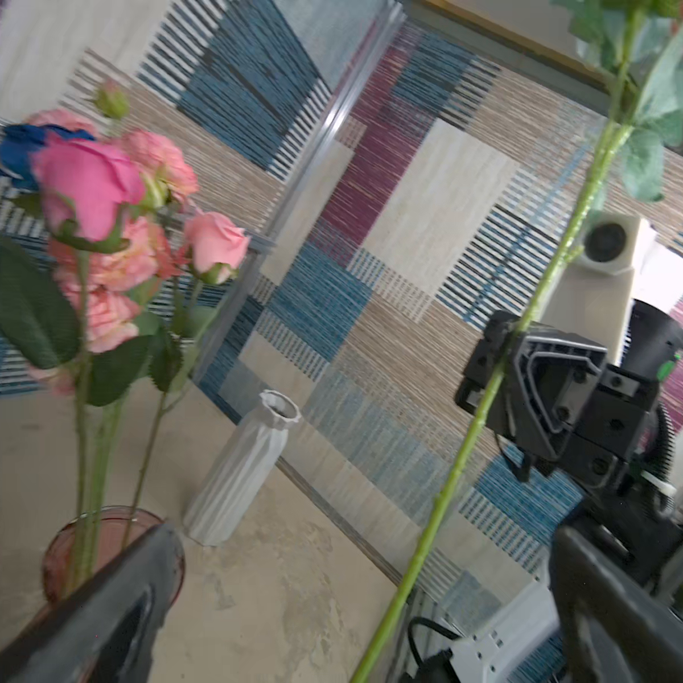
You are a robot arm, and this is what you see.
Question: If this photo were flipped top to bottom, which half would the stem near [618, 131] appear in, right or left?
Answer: right

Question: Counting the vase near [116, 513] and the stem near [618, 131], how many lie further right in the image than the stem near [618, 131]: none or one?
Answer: none

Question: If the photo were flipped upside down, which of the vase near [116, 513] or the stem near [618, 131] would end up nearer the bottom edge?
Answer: the stem

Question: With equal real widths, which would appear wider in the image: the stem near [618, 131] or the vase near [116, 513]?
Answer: the stem

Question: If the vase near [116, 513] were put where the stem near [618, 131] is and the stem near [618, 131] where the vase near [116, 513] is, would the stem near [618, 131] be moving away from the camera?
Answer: yes

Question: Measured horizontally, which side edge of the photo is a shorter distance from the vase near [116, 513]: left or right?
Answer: left

